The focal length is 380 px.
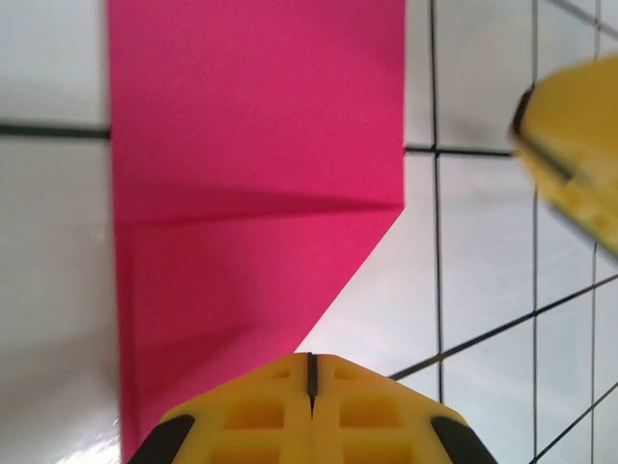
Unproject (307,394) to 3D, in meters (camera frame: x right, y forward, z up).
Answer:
(0.000, 0.071, -0.030)

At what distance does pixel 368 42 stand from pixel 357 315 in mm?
110

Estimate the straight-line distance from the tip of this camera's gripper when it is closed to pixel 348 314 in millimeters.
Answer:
60

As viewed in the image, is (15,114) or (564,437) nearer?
(15,114)

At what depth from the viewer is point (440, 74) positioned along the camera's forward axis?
0.589 ft

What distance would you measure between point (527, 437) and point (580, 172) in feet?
0.75

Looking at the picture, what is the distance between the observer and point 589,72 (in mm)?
83

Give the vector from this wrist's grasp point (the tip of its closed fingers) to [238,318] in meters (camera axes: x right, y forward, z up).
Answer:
(-0.023, 0.030, 0.007)

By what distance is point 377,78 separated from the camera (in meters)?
0.15

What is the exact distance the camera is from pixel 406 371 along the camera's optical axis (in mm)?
173

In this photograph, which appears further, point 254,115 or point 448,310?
point 448,310

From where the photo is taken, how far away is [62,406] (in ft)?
0.32

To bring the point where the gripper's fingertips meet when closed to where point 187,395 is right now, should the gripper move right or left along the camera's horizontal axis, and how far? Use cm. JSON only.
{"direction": "left", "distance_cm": 3.7}

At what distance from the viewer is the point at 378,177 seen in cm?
15.8

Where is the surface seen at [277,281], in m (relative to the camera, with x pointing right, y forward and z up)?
(-0.010, 0.131, -0.016)

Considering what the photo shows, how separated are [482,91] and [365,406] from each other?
186 millimetres

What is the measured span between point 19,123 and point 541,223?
0.27 meters

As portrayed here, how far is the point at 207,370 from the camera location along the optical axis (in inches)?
4.65

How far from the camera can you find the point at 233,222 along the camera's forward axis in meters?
0.12

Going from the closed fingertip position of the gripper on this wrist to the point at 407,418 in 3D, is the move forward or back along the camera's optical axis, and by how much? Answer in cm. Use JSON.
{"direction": "back", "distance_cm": 2.9}

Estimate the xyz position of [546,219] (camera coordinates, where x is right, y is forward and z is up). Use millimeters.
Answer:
(157, 249, 9)

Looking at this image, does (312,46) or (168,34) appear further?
(312,46)

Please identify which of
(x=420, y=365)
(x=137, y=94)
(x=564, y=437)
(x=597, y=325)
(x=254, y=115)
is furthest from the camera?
(x=597, y=325)

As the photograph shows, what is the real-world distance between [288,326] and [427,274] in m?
0.08

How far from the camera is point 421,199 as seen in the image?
0.574 ft

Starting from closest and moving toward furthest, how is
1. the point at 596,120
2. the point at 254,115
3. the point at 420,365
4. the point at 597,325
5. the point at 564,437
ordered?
the point at 596,120, the point at 254,115, the point at 420,365, the point at 564,437, the point at 597,325

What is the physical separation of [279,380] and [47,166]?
76 mm
